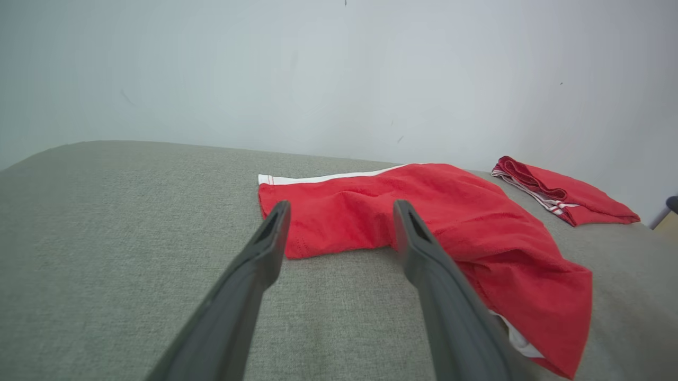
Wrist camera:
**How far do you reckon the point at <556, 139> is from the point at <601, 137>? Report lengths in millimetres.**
approximately 157 millimetres

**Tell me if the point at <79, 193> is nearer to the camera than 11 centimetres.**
no

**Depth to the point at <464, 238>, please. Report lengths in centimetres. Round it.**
approximately 19 centimetres

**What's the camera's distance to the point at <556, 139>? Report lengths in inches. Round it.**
approximately 27 inches

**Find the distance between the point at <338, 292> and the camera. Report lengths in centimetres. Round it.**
approximately 20 centimetres

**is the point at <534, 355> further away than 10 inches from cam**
no

